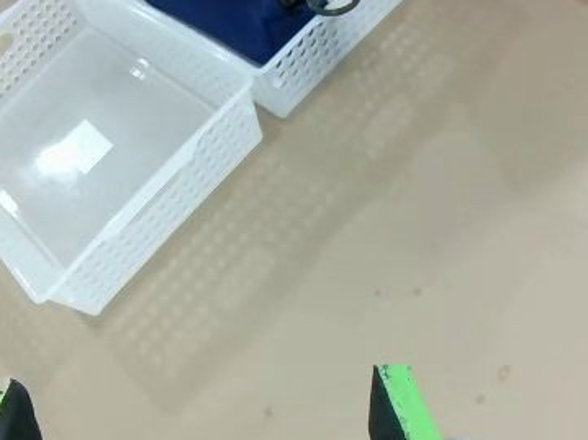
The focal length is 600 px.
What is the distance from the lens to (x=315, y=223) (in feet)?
1.428

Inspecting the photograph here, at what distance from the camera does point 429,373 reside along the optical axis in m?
0.371

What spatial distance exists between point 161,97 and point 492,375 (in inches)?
13.90

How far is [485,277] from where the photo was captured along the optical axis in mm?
390

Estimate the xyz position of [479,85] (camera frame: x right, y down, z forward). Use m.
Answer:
(0.147, -0.107, 0.451)

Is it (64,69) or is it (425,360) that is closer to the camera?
(425,360)

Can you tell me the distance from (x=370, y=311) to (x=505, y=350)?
0.095 meters

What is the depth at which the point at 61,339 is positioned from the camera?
1.451ft

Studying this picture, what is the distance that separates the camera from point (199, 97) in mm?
498

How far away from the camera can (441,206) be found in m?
0.417

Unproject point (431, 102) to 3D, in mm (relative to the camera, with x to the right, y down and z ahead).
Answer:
(109, -93, 457)

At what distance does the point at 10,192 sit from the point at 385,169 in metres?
0.336

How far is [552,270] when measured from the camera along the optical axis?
1.243ft

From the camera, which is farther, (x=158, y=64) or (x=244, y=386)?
(x=158, y=64)

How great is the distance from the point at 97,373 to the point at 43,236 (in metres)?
0.136

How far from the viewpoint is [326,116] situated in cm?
47.2

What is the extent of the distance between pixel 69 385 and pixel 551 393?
346 mm

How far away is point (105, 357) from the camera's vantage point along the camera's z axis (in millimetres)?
427

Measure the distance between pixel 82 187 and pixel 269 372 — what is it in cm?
23.3

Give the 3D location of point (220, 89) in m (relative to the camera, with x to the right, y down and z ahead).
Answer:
(-0.057, -0.103, 0.458)

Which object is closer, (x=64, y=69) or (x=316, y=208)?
(x=316, y=208)
